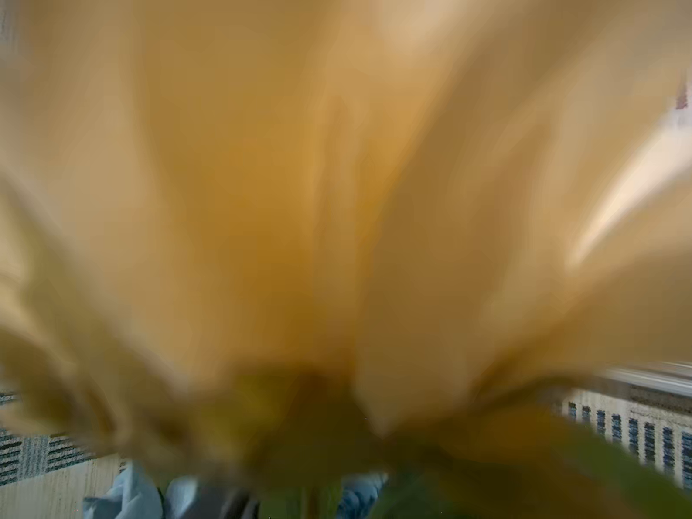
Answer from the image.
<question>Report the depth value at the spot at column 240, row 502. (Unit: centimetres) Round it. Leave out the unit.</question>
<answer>6</answer>
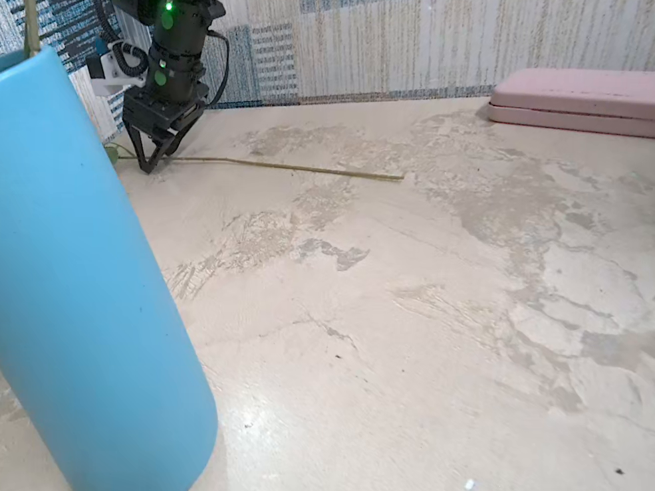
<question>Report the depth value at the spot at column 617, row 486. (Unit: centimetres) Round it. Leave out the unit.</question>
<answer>25</answer>
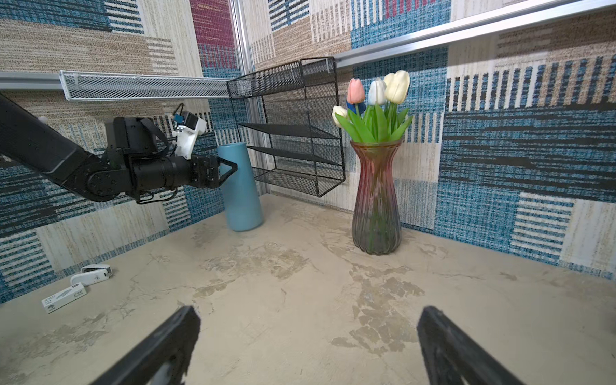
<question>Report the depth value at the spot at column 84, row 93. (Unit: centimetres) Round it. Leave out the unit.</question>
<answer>52</answer>
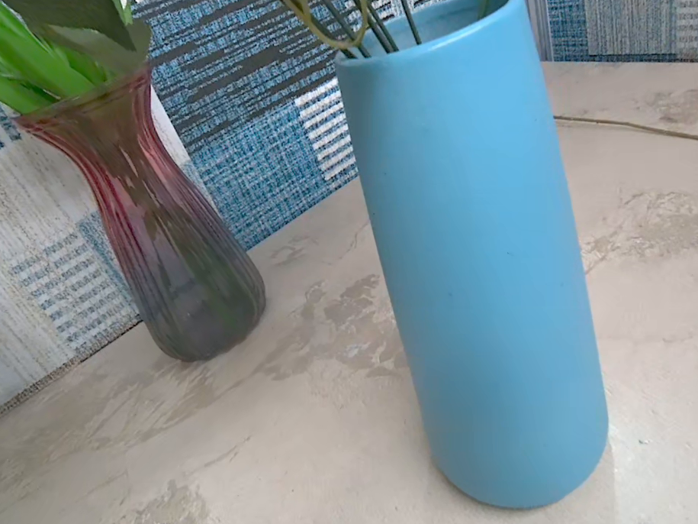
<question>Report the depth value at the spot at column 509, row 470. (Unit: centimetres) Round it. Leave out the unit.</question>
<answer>24</answer>
